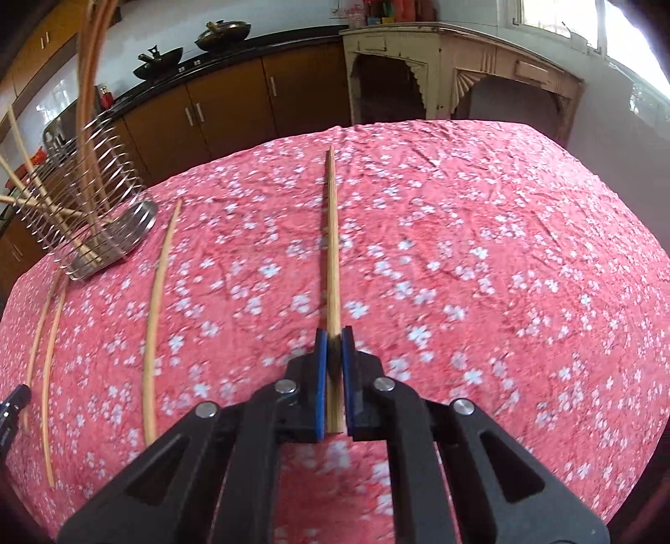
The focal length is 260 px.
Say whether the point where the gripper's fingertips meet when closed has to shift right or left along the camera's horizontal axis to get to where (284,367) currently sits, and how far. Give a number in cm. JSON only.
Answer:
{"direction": "left", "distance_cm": 2.5}

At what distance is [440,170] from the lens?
218 mm

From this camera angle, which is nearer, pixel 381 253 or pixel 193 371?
pixel 193 371

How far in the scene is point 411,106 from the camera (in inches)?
32.16

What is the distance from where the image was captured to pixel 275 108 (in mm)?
1038

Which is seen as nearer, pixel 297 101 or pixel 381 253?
pixel 381 253

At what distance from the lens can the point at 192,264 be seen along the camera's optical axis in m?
0.168

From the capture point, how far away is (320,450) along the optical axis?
0.093 meters

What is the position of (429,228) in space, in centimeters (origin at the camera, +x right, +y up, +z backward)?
(6.7, 3.1, -17.0)

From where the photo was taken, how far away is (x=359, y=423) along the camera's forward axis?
62 millimetres

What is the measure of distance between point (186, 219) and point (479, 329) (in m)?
0.242

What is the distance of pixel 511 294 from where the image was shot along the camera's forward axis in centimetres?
13.0

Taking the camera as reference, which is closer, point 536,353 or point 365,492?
point 365,492

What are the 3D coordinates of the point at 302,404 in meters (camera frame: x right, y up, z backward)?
(-0.009, -0.039, -0.068)

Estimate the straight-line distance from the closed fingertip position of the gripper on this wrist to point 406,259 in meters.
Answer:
0.066

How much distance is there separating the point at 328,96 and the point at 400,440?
53.79 inches

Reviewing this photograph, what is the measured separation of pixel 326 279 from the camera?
0.150 meters

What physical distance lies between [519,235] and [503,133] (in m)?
0.269

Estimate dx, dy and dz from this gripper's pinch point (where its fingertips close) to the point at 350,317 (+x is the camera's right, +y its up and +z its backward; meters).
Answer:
(0.007, 0.013, -0.004)

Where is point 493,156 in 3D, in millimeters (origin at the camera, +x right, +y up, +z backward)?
(190, 138, -240)

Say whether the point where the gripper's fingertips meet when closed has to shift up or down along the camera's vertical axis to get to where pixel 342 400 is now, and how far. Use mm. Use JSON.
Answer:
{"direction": "down", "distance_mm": 20}

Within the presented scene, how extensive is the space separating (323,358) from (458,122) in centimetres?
39.8

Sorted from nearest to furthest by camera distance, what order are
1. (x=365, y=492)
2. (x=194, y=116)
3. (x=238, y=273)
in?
(x=365, y=492), (x=238, y=273), (x=194, y=116)

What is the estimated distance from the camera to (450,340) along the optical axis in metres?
0.119

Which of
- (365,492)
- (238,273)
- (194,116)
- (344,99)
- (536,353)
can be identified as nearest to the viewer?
(365,492)

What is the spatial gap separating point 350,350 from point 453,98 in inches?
26.36

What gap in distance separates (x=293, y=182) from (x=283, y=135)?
3.790 feet
